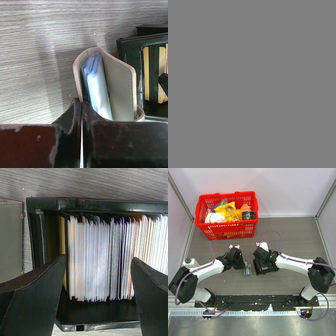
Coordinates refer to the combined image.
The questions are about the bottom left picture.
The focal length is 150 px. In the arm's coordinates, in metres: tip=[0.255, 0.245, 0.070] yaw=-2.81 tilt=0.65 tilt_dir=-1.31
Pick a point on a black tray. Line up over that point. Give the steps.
Black tray: at (131, 206)
Spot straight below the gripper: (95, 245)
Error right in the picture ≈ 0.024 m
Error up in the picture ≈ 0.051 m
Picture right, in the arm's axes = (cos(yaw), sin(yaw)) = (cos(-2.81), sin(-2.81)) = (-0.946, -0.326)
Picture up, in the arm's axes = (-sin(yaw), cos(yaw)) = (0.326, -0.946)
Move = error right × picture right + error up × picture up = 0.024 × (-0.946, -0.326) + 0.051 × (0.326, -0.946) = (-0.006, -0.056) m
New position = tip + move = (0.255, 0.245) + (-0.006, -0.056) = (0.249, 0.189) m
Length of the move = √((-0.006)² + (-0.056)²) = 0.056 m
Already lined up (within 0.02 m)? 0.056 ≥ 0.02, so no
